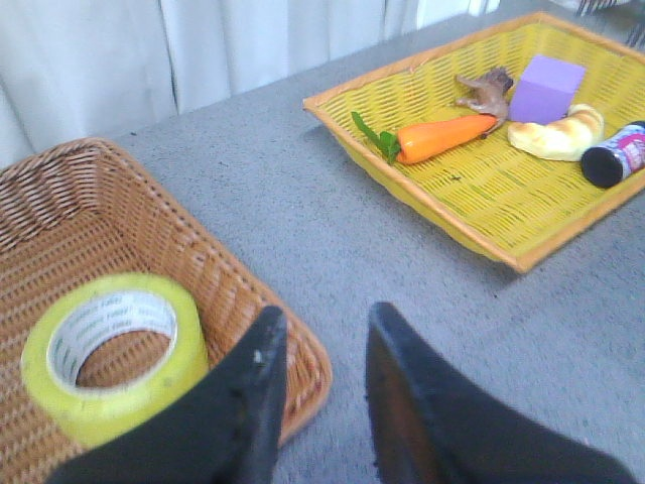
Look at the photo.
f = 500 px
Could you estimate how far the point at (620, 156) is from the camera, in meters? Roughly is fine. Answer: 0.50 m
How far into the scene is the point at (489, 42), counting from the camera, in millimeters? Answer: 638 mm
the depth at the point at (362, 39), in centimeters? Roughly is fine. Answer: 74 cm
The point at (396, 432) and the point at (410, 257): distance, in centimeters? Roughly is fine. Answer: 39 cm
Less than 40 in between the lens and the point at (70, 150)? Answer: Yep
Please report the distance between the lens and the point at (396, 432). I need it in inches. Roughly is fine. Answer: 3 in
